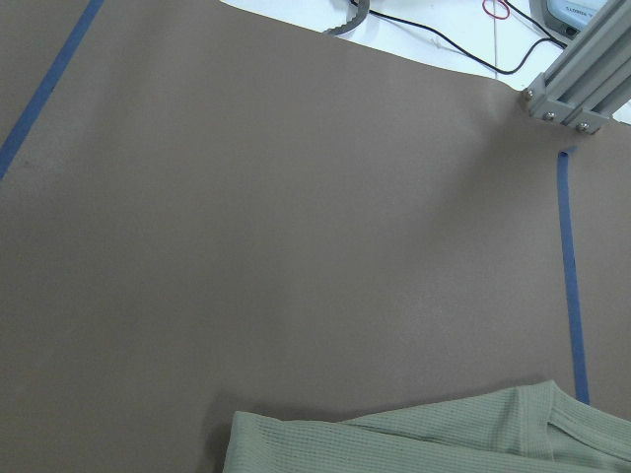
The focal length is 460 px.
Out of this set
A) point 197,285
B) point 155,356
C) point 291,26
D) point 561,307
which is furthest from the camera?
point 291,26

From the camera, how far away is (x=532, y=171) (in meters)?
0.379

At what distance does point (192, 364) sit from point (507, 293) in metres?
0.217

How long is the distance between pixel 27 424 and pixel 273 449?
0.412 ft

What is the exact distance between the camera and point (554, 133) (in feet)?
1.322

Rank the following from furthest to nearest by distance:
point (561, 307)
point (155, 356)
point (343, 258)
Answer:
point (561, 307), point (343, 258), point (155, 356)

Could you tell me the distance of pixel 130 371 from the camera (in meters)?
0.251

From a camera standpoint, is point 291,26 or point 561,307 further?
point 291,26

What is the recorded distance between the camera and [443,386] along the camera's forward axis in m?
0.285

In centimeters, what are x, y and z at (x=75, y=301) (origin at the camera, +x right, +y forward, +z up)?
(-13.7, 26.0, -3.5)

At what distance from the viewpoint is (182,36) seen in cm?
36.0

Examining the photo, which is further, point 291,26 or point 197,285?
point 291,26

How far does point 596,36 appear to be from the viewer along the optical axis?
33.3 centimetres

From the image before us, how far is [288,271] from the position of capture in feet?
0.969

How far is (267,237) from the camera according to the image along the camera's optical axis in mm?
303

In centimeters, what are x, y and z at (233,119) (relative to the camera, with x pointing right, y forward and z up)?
(-6.1, 33.7, 8.8)

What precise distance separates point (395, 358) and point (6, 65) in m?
0.329

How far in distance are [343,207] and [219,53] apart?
16.0 centimetres

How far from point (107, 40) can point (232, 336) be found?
24.3 cm

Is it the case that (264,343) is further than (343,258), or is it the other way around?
(343,258)

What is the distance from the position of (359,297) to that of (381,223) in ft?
0.195

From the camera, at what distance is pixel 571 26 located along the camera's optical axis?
62.5 cm

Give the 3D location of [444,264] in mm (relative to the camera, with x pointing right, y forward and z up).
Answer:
(90, 323, -18)
